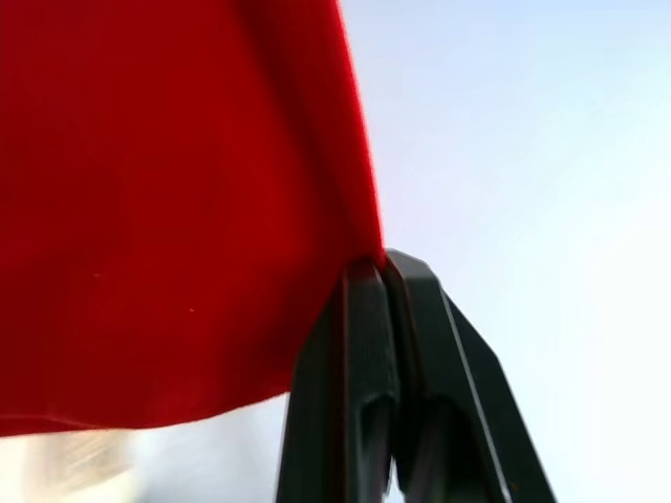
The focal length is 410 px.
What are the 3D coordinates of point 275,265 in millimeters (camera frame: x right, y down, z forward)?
(-15, 4, 96)

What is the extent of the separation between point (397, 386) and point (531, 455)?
2.0 centimetres

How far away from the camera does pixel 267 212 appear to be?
9.8 cm

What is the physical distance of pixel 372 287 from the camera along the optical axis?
0.247ft

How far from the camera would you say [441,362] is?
2.44 inches

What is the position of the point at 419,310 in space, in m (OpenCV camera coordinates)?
(0.014, 0.010, 0.068)

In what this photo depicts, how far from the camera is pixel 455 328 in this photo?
0.222 ft

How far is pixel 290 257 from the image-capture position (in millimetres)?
97

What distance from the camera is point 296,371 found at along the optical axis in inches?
2.58

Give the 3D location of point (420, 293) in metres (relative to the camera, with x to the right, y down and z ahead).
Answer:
(0.014, 0.008, 0.071)

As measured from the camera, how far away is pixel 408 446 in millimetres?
65

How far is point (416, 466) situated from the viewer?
2.57 inches

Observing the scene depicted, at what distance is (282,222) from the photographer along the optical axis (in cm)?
9.8
